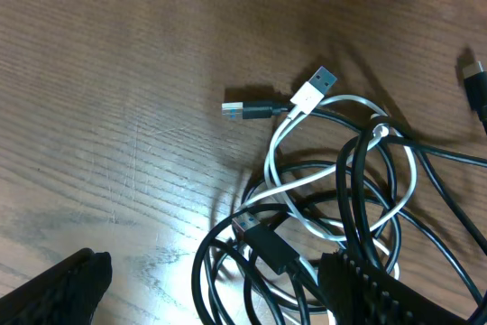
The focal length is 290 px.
the black USB plug seen at x=266, y=243 left or right of hand: right
TCP approach offset of the black USB plug seen at x=266, y=243: 0.045m
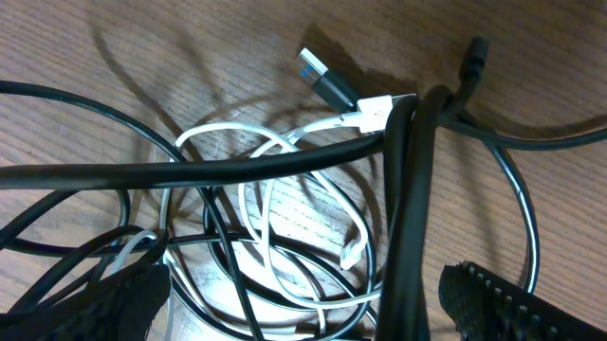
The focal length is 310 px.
TCP approach offset of the black USB plug seen at x=325, y=80: 0.058m
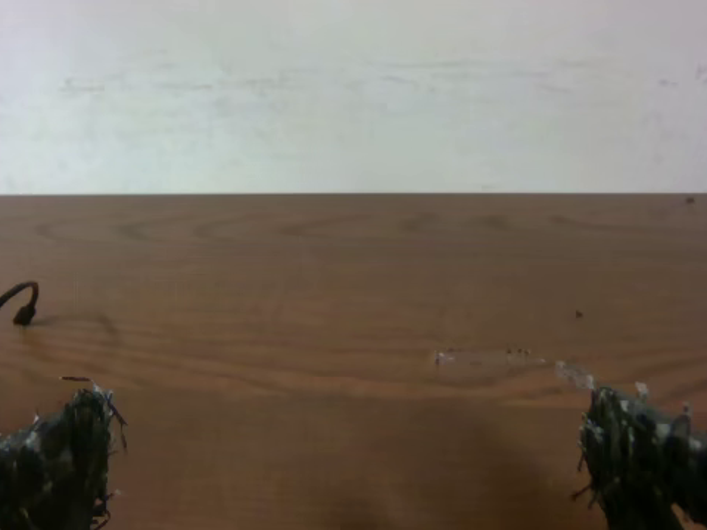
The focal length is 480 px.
TCP approach offset of the small plug seen at x=27, y=311: 0.288m
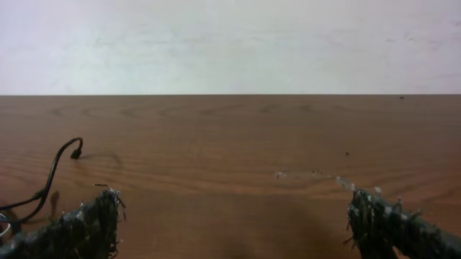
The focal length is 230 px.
TCP approach offset of the black plug seen at x=77, y=152: 0.288m
